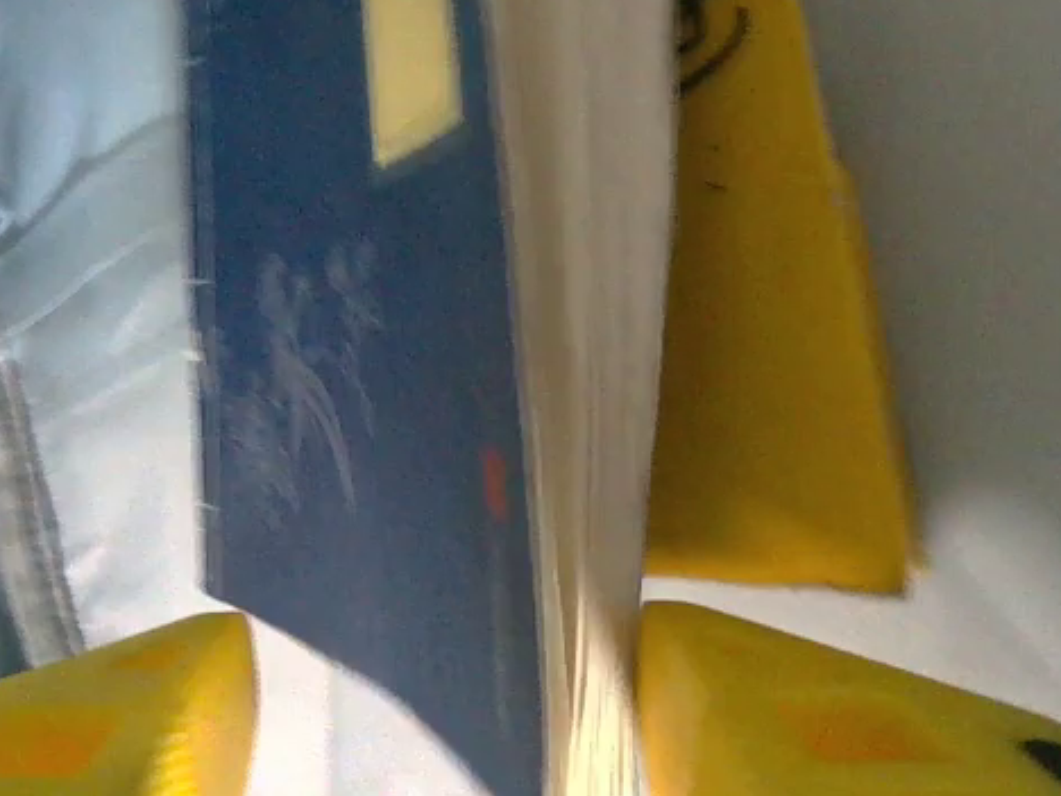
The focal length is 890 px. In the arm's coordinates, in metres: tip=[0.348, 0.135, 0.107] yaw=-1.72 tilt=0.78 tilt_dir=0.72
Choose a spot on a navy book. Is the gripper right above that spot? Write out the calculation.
Navy book: pixel (343, 341)
Where the gripper would land: (508, 621)
Offset right in the image ≈ -0.038 m
Offset up in the image ≈ 0.032 m
Image right, in the arm's axes = (cos(yaw), sin(yaw)) = (cos(-1.72), sin(-1.72)) = (-0.149, -0.989)
Image up, in the arm's axes = (-sin(yaw), cos(yaw)) = (0.989, -0.149)
Move = offset right · image right + offset up · image up = -0.038 · (-0.149, -0.989) + 0.032 · (0.989, -0.149) = (0.037, 0.033) m
Goal = tip + move = (0.348, 0.135) + (0.037, 0.033) = (0.385, 0.168) m
Length of the move = √(0.037² + 0.033²) = 0.050 m
Lined up (within 0.02 m)? 0.050 ≥ 0.02, so no
